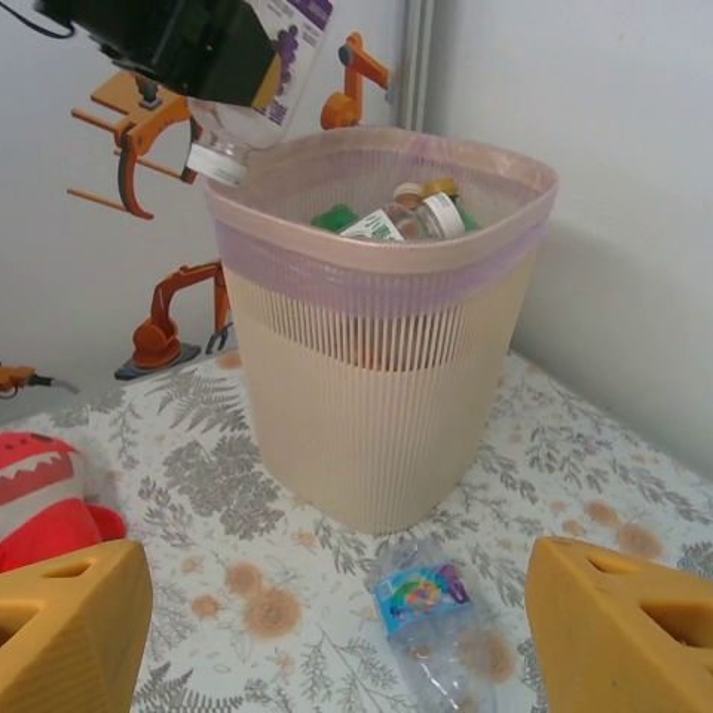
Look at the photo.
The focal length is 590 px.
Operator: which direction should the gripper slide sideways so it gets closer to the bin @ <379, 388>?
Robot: right
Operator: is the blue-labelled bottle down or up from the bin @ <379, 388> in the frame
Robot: down
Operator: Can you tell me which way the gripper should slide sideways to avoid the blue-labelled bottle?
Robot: left
